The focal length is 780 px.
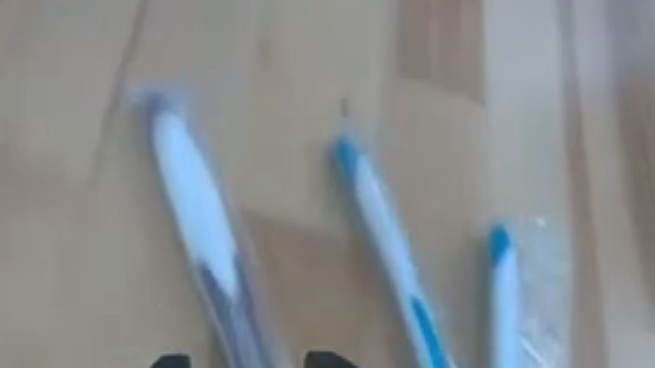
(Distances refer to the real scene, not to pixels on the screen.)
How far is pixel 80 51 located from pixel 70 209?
5.7 cm

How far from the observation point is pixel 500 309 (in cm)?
24.7

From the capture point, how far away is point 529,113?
0.313 meters

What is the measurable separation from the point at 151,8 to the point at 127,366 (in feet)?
0.411

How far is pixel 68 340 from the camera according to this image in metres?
0.193

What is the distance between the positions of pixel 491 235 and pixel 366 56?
0.258 ft

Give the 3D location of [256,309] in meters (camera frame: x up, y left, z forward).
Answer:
(-0.036, 0.021, 0.219)

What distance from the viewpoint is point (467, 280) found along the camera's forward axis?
10.25 inches

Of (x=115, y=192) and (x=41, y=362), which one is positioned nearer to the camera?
(x=41, y=362)

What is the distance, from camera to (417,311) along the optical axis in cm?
23.6

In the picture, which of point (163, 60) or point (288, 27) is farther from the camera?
point (288, 27)

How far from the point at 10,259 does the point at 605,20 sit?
27.6 cm

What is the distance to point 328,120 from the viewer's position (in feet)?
0.883

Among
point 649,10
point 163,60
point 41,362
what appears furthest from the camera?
point 649,10

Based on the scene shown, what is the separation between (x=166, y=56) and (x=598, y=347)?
0.171 meters

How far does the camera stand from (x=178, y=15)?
0.864ft

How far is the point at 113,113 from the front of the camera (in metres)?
0.233

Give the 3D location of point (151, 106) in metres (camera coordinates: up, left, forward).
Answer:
(0.024, 0.055, 0.240)

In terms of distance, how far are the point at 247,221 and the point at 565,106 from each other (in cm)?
15.0

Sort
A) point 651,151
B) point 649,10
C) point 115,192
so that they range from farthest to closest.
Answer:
point 649,10
point 651,151
point 115,192

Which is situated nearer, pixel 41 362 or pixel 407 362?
pixel 41 362

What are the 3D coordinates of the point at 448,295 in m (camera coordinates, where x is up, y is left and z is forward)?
(-0.036, -0.037, 0.254)

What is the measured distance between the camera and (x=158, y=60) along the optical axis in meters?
0.251
